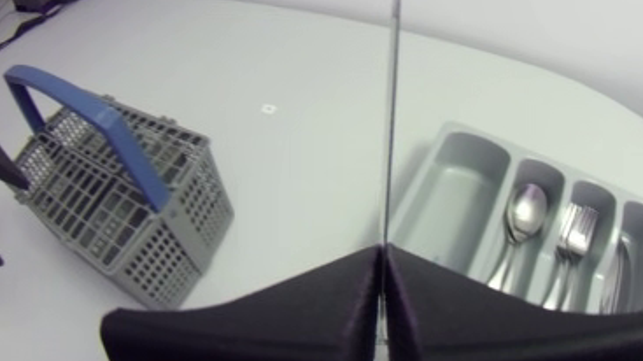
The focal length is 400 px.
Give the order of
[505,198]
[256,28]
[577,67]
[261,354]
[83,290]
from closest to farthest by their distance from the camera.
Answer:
[261,354] → [505,198] → [83,290] → [577,67] → [256,28]

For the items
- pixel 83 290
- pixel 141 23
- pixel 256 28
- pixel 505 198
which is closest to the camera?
pixel 505 198

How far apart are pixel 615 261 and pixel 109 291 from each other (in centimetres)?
55.9

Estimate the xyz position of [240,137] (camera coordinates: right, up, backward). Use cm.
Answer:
(-10.5, 5.4, -50.8)

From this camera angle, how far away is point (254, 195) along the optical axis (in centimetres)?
45.0

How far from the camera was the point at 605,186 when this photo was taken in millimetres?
347

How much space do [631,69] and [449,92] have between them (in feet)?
1.125

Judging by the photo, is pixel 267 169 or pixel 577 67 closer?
pixel 267 169

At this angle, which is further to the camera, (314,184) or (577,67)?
(577,67)

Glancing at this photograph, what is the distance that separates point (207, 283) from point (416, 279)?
35.2 cm

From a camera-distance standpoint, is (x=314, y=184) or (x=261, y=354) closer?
(x=261, y=354)

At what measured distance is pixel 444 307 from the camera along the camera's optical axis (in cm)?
5.6

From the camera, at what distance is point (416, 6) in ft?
2.036

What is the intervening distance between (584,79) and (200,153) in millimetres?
623

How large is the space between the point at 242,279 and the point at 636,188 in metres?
0.501

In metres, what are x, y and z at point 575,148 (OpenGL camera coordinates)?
(0.341, 0.040, -0.459)

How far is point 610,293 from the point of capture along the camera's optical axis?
328mm

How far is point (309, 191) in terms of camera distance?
1.472 ft

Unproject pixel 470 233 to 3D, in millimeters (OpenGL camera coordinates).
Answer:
(154, -58, -395)

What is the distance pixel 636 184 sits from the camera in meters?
0.410

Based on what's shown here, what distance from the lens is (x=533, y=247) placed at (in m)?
0.368

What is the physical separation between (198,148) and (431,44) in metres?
0.447

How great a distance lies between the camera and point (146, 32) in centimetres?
70.7
